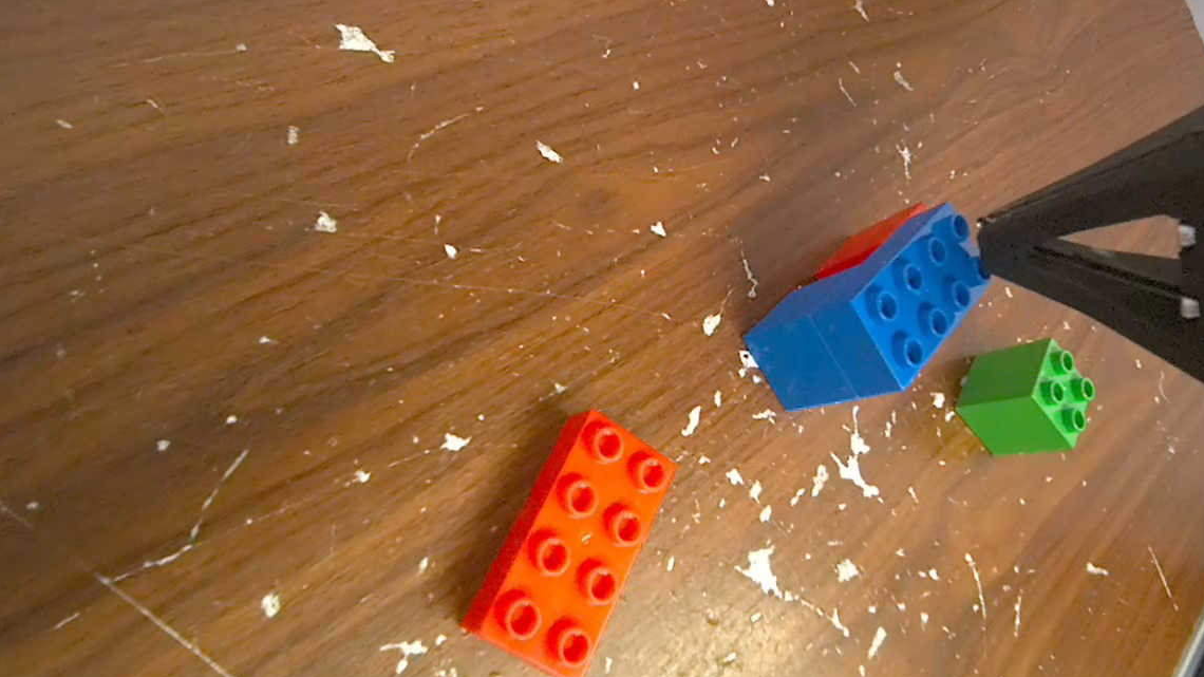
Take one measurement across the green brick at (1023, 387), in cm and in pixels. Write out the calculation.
Real span ≈ 4.3 cm
Edges: (1021, 346), (1028, 452)
Apparent span = √((1028 − 1021)² + (452 − 346)²) = 106 px
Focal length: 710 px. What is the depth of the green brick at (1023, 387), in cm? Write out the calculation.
Depth = focal length × real span / apparent span = 710 × 4.3 / 106 = 28.8 cm
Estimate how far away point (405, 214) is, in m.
0.206
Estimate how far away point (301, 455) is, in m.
0.181
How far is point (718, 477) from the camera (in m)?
0.244
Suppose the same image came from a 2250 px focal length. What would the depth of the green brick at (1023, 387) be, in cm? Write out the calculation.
Depth = focal length × real span / apparent span = 2250 × 4.3 / 106 = 91.3 cm
